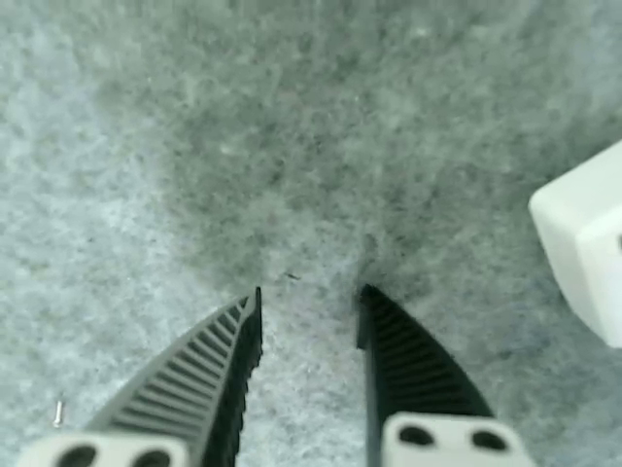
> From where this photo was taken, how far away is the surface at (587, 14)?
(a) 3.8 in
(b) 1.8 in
(a) 3.8 in
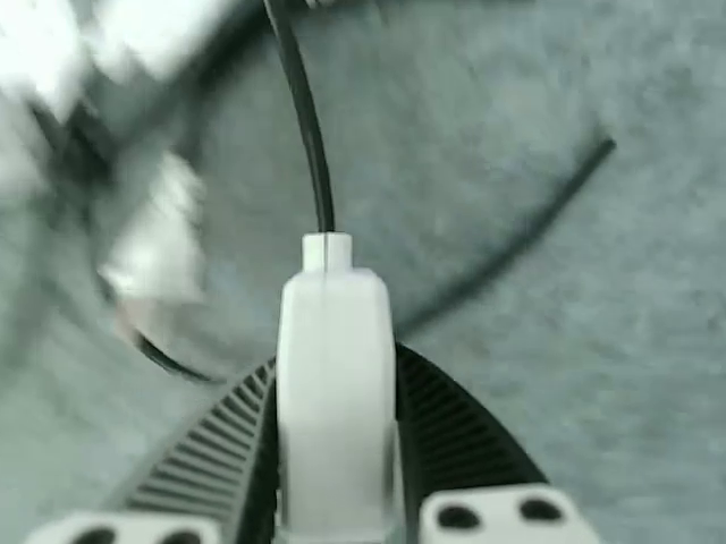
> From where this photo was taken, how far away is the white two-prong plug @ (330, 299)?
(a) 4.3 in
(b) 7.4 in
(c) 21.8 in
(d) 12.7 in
(a) 4.3 in
